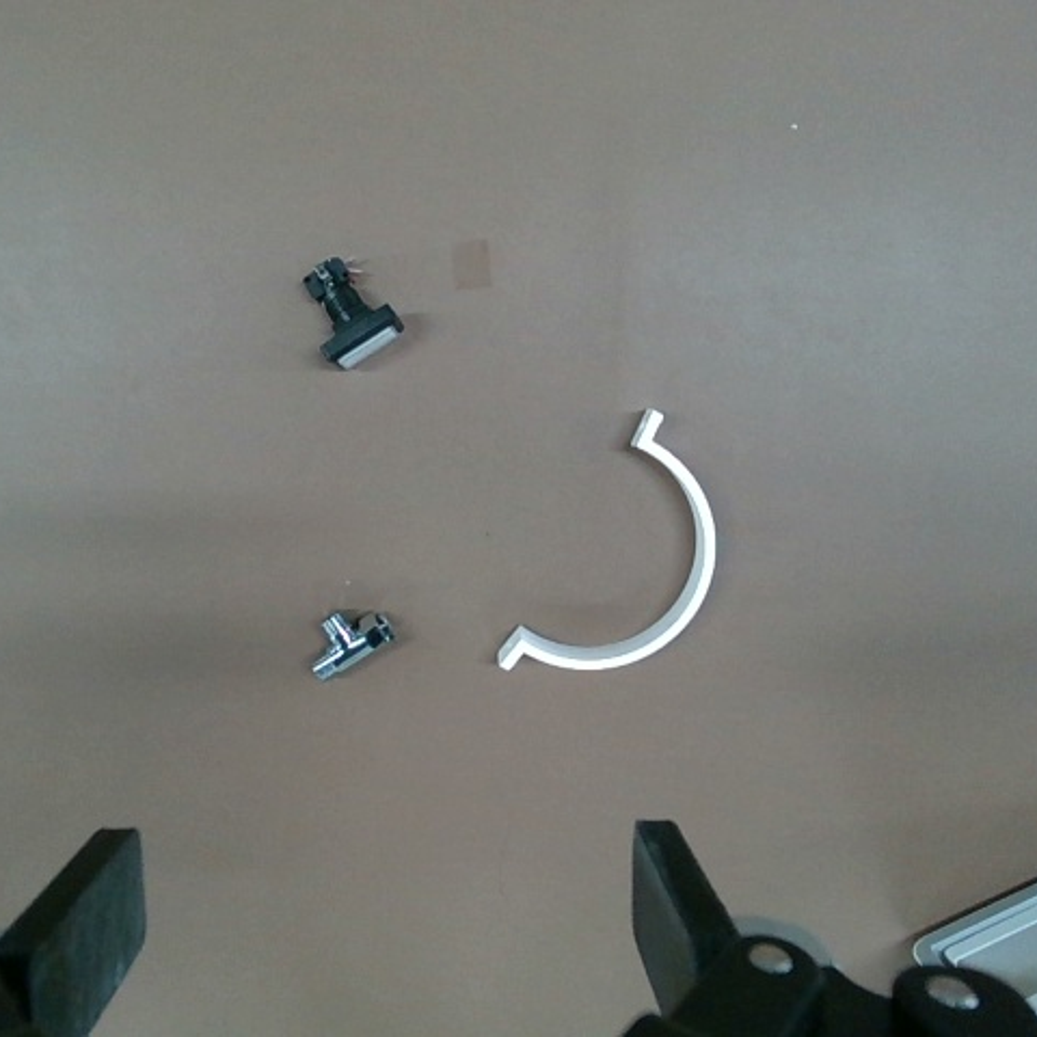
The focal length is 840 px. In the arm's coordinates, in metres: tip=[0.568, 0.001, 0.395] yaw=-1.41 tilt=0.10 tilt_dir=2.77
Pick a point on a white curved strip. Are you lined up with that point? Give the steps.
White curved strip: pixel (521, 642)
Going straight down, the gripper lands at: (459, 517)
Gap right in the picture ≈ 0.040 m
Gap up in the picture ≈ -0.083 m
Picture right, in the arm's axes = (cos(yaw), sin(yaw)) = (cos(-1.41), sin(-1.41)) = (0.160, -0.987)
Picture up, in the arm's axes = (-sin(yaw), cos(yaw)) = (0.987, 0.160)
Move = gap right × picture right + gap up × picture up = 0.040 × (0.160, -0.987) + (-0.083) × (0.987, 0.160) = (-0.076, -0.053) m
New position = tip + move = (0.568, 0.001) + (-0.076, -0.053) = (0.492, -0.052) m
Distance to move = √((-0.076)² + (-0.053)²) = 0.093 m
Lined up (within 0.02 m)? 0.093 ≥ 0.02, so no
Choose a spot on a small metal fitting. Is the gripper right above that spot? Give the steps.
Small metal fitting: pixel (359, 638)
Going straight down, the gripper lands at: (459, 517)
Gap right in the picture ≈ -0.067 m
Gap up in the picture ≈ -0.078 m
Picture right, in the arm's axes = (cos(yaw), sin(yaw)) = (cos(-1.41), sin(-1.41)) = (0.160, -0.987)
Picture up, in the arm's axes = (-sin(yaw), cos(yaw)) = (0.987, 0.160)
Move = gap right × picture right + gap up × picture up = -0.067 × (0.160, -0.987) + (-0.078) × (0.987, 0.160) = (-0.088, 0.054) m
New position = tip + move = (0.568, 0.001) + (-0.088, 0.054) = (0.480, 0.055) m
Distance to move = √((-0.088)² + 0.054²) = 0.103 m
Lined up (within 0.02 m)? 0.103 ≥ 0.02, so no
